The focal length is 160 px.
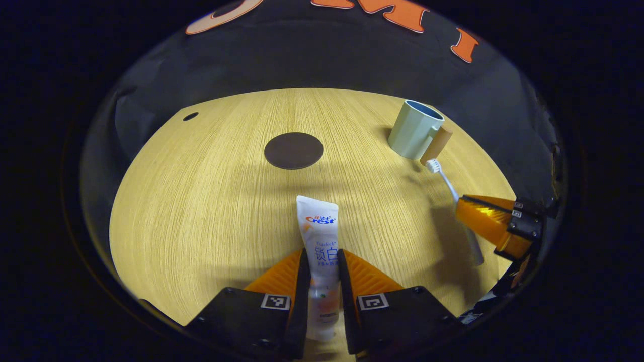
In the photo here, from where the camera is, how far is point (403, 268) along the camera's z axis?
0.144 m

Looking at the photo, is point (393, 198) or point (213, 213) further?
point (393, 198)

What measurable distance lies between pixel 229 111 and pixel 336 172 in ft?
1.162

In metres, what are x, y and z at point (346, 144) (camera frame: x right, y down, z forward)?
(0.043, -0.080, 0.265)

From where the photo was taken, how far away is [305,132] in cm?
27.7

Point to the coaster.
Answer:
(293, 150)

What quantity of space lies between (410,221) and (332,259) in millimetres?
128

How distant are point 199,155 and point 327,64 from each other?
529 mm

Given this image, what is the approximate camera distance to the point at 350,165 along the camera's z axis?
23.4 centimetres

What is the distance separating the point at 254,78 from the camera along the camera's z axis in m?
0.422

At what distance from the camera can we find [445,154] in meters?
0.296

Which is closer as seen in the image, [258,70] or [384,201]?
[384,201]

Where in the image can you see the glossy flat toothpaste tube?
[320, 237]

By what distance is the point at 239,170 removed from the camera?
0.690 ft

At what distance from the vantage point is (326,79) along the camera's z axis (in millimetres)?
492

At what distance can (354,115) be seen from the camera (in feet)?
1.123

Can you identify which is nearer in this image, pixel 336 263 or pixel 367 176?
pixel 336 263

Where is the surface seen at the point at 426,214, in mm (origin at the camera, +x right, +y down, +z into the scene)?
(148, 47, 191)

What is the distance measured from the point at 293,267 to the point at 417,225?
0.547 feet
